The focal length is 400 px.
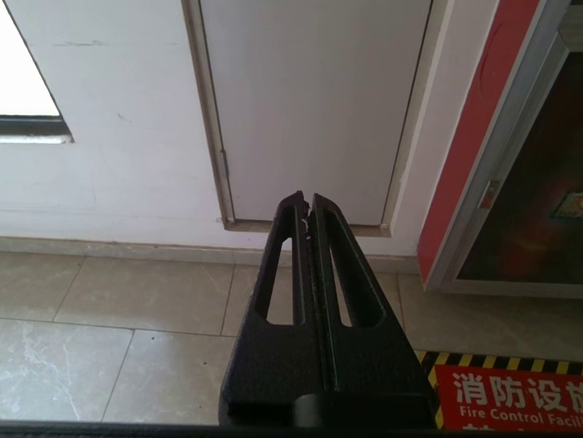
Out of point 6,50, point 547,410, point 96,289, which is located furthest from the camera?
point 96,289

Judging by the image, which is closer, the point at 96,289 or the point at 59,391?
the point at 59,391

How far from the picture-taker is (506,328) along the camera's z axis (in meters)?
1.314

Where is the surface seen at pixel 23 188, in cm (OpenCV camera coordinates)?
(-91.1, -10.3, 130.1)

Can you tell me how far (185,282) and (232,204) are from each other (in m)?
0.360

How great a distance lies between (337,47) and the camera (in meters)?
0.930

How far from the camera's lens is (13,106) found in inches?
45.71

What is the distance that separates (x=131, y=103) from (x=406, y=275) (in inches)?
42.04

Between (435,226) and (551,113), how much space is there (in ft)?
1.431

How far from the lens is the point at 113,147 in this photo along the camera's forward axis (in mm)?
1145

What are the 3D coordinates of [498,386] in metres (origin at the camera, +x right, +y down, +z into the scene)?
(0.608, 0.492, 1.191)

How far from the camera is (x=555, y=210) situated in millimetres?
972

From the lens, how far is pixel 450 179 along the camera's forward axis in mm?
1050

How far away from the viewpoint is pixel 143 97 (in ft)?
3.349

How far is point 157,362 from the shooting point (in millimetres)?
1248

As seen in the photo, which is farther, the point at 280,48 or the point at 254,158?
the point at 254,158

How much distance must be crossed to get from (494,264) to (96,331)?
1274 millimetres

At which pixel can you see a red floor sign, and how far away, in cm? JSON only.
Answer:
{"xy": [532, 401], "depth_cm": 116.1}
